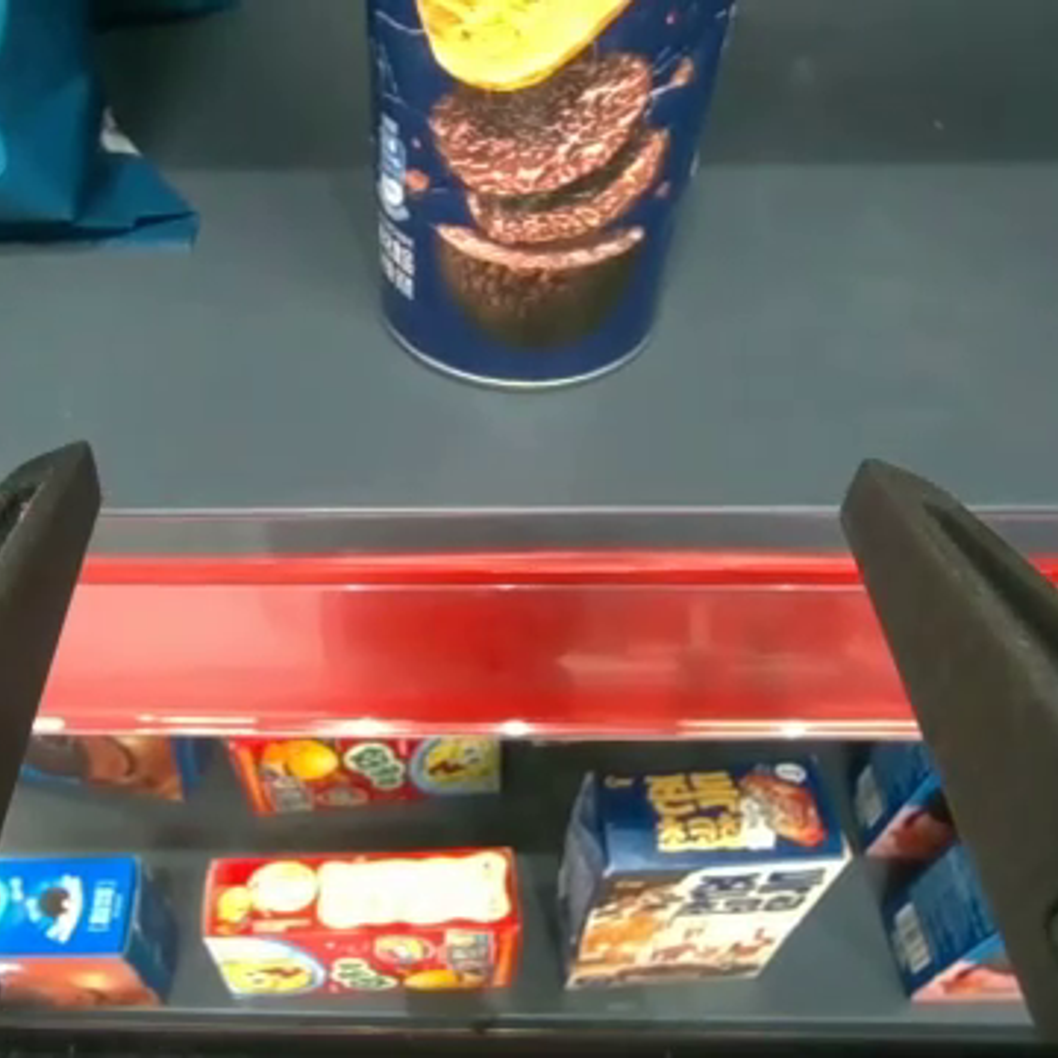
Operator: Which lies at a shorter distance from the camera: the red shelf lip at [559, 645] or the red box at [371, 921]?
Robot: red shelf lip
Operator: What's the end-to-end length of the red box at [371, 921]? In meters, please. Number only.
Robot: 0.148
